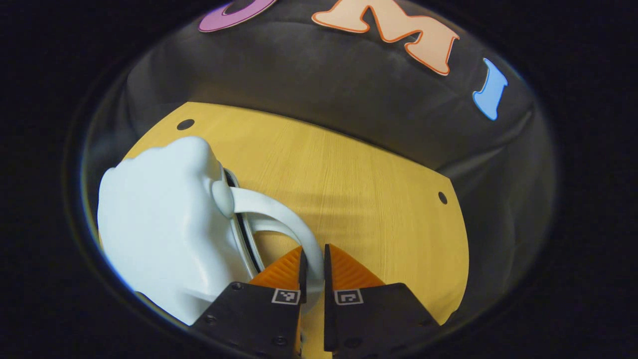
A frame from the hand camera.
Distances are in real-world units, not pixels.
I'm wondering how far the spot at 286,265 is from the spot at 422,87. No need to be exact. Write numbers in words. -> forty-five centimetres
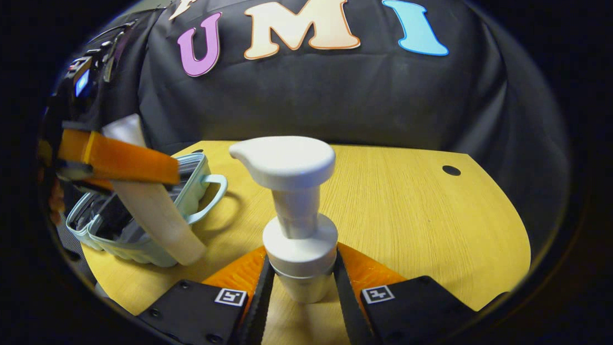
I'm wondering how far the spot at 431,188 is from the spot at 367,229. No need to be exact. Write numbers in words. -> nineteen centimetres
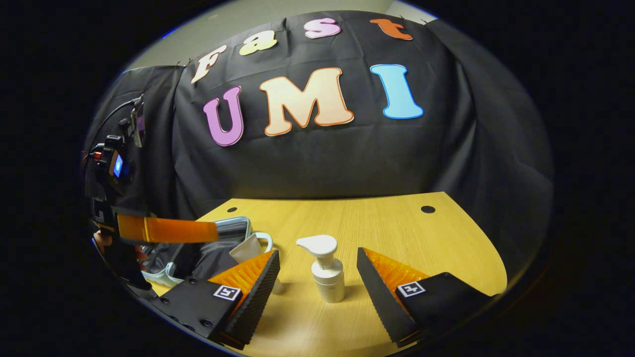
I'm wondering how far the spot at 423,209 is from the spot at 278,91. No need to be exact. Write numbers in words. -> eighty centimetres
